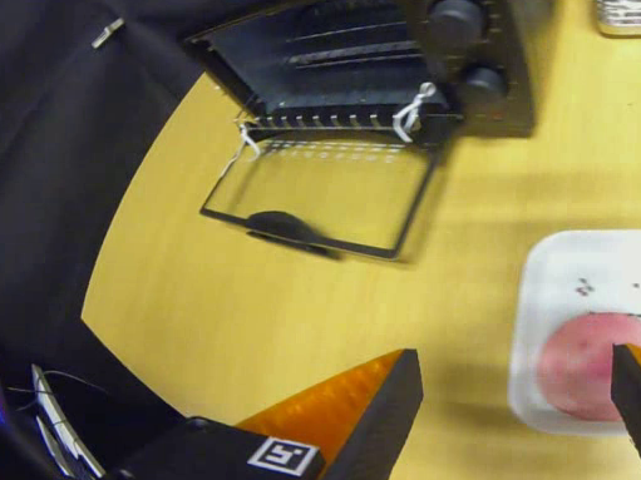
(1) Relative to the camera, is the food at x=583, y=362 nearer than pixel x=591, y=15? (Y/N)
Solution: Y
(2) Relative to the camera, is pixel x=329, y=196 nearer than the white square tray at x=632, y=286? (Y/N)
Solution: N
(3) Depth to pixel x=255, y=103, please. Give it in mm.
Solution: 468
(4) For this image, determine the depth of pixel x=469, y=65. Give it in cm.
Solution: 24.2
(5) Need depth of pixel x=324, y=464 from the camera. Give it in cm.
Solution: 8.8
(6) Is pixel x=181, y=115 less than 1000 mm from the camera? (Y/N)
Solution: Y
